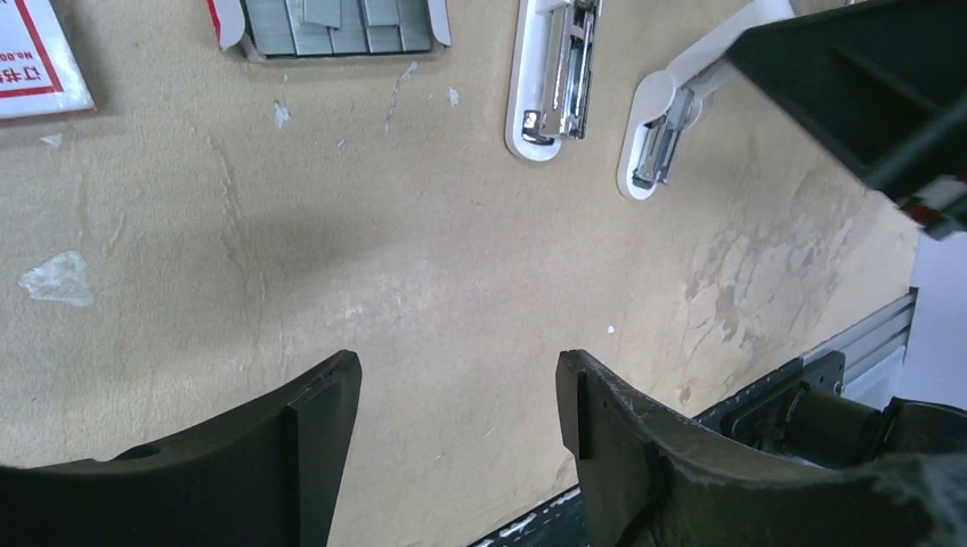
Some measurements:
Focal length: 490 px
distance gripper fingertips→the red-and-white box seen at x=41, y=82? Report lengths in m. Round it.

About 0.13 m from the red-and-white box seen at x=41, y=82.

